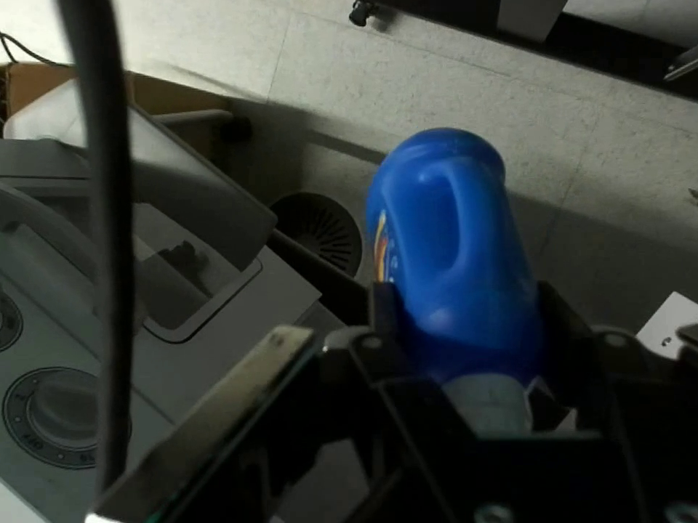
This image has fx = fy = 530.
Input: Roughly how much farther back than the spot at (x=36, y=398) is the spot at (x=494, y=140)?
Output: 29.9 inches.
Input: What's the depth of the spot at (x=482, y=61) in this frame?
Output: 38.3 inches.
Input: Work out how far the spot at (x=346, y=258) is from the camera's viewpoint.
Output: 45.6 inches.
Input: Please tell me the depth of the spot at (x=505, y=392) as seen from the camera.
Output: 5.0 inches.
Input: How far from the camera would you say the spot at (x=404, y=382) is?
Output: 3.9 inches.
